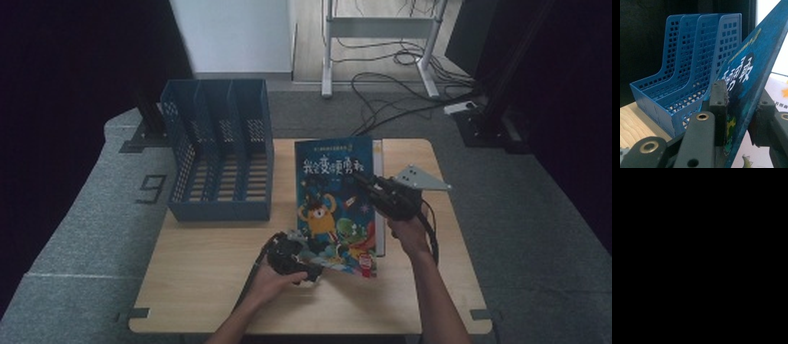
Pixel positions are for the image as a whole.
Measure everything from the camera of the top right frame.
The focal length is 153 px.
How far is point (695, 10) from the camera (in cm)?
143.0
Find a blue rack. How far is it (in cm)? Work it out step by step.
Position in the image: (687, 84)
Edge pixels: (650, 116), (714, 14)
Span in the image = √((714 - 650)² + (116 - 14)²) = 120 px
True span ≈ 34.9 cm
Distance = focal length · true span / span in the image = 153 · 34.9 / 120 = 44.5 cm
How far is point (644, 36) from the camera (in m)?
1.16
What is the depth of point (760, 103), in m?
0.08
